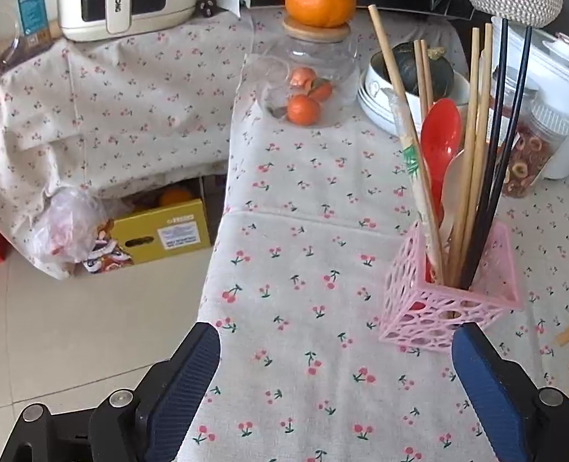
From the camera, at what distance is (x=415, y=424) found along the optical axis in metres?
0.220

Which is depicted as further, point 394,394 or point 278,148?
point 278,148

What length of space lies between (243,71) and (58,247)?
385mm

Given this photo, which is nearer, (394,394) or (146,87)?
(394,394)

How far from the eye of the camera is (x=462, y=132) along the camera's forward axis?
7.52 inches

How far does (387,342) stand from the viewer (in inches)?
10.42

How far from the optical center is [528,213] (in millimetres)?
367

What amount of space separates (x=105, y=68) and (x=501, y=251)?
0.531 m

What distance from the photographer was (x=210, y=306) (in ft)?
0.925

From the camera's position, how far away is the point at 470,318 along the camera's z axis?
206mm

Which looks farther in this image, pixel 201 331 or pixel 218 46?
pixel 218 46

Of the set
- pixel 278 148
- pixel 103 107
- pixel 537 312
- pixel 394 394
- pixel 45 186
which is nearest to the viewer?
pixel 394 394

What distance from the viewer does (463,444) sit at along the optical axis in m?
0.205

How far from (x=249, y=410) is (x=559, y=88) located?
475 millimetres

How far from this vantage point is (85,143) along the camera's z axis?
0.460 meters

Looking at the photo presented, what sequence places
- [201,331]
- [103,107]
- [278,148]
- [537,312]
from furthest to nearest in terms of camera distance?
1. [103,107]
2. [278,148]
3. [537,312]
4. [201,331]

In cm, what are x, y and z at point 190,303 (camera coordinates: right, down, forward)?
(-17.7, 13.2, 61.8)

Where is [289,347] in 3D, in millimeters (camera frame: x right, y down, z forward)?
(2, 91, 261)

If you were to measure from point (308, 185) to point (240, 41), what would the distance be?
291 mm

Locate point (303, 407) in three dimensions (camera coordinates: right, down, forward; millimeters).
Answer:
(10, 129, 230)

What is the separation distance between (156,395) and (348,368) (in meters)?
0.204

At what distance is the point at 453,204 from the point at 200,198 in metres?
0.496

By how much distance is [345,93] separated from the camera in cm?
46.5
